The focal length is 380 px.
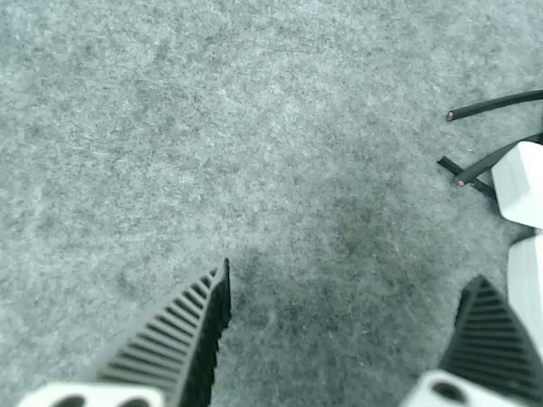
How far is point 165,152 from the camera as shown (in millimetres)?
163

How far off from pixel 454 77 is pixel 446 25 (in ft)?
0.097

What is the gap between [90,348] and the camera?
0.144 m

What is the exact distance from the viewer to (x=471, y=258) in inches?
6.76

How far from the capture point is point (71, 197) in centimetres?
15.5

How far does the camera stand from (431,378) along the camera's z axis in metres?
0.073

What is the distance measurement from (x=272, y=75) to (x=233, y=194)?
0.198ft

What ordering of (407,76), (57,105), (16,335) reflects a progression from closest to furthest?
(16,335) → (57,105) → (407,76)

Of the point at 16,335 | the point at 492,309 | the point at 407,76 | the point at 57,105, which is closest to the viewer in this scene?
the point at 492,309

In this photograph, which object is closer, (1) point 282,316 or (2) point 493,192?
(1) point 282,316

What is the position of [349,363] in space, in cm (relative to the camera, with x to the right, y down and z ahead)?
(3.2, 6.4, 15.5)

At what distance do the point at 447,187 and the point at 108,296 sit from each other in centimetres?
15.4

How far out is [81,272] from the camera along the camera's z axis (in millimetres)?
149

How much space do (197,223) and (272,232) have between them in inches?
1.25

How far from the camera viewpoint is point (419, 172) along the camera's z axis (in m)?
0.177

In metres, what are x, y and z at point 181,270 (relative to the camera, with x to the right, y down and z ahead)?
(-0.036, 0.026, 0.154)

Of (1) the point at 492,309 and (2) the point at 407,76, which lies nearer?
(1) the point at 492,309

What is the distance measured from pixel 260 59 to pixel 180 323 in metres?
0.130

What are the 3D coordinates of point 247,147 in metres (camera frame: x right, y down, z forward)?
(-0.010, -0.025, 0.169)

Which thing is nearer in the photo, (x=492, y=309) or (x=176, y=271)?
(x=492, y=309)

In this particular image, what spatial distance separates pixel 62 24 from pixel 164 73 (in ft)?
0.166

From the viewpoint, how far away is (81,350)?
144mm

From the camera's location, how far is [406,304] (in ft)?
0.536
